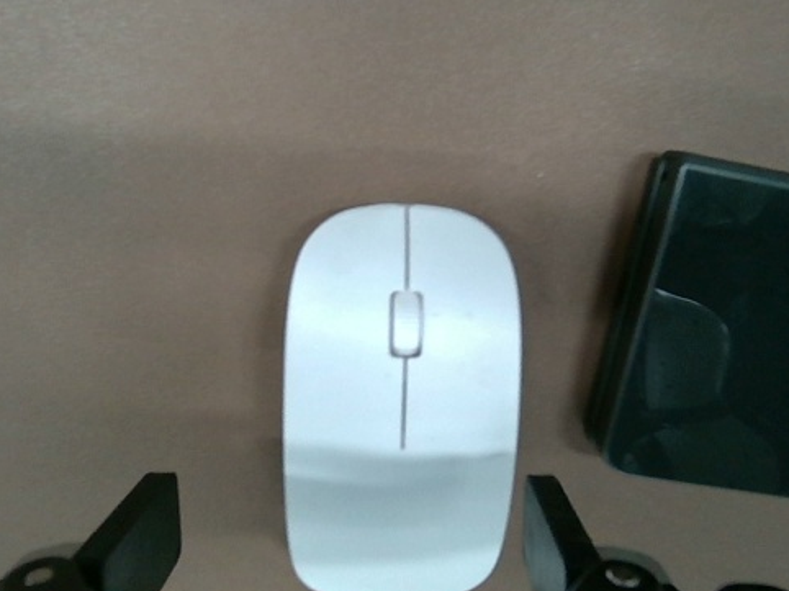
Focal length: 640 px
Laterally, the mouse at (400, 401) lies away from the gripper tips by 0.5 inches right.
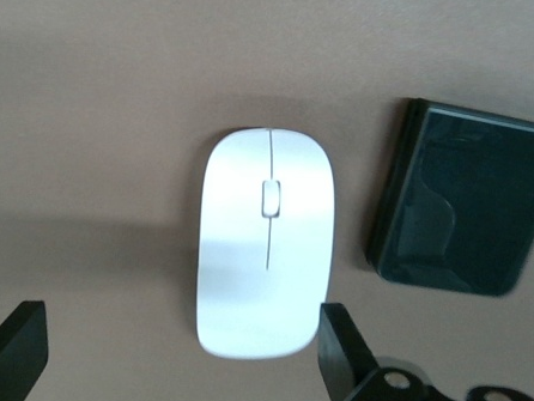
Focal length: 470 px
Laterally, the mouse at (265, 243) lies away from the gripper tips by 1.3 inches right.
